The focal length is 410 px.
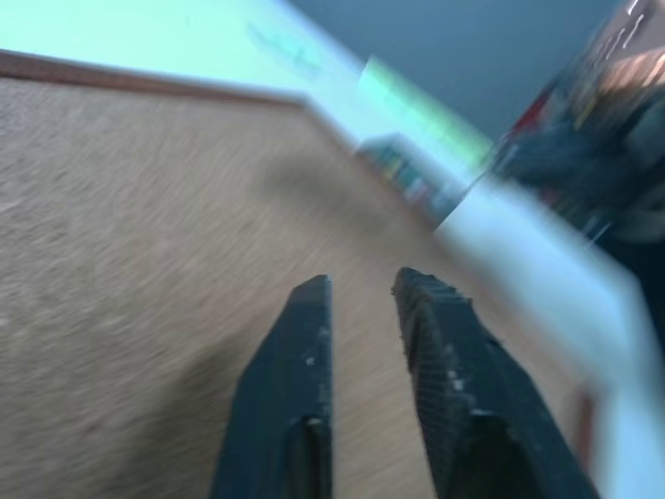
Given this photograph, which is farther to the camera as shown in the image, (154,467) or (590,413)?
(590,413)

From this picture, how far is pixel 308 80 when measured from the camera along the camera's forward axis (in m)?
0.474

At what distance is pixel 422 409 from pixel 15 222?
13.6cm

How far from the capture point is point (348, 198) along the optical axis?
0.970 ft

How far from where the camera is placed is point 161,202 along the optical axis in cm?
17.7

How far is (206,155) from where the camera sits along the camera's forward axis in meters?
0.224

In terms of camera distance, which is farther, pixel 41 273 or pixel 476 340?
pixel 41 273

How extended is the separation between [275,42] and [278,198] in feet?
1.230

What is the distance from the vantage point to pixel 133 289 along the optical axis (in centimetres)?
13.8

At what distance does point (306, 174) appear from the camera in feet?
0.927

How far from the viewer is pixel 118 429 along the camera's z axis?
10.5 cm

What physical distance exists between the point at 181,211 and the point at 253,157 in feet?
0.283

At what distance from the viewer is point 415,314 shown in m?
0.080

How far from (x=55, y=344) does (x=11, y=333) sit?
0.011 m

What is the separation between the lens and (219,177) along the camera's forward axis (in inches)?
8.57

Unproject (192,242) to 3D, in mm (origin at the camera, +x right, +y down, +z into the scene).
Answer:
(-58, -4, 170)

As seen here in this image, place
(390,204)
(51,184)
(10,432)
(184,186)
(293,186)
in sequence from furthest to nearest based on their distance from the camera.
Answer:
(390,204) → (293,186) → (184,186) → (51,184) → (10,432)

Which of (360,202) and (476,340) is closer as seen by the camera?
(476,340)

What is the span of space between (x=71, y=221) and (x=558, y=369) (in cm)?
30.4

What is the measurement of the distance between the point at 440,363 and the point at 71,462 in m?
0.090

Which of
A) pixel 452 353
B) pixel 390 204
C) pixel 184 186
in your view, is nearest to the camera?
pixel 452 353

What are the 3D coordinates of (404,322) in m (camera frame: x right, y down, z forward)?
(0.016, 0.015, 0.088)

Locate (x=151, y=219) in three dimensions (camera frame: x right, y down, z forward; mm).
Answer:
(-74, -13, 166)
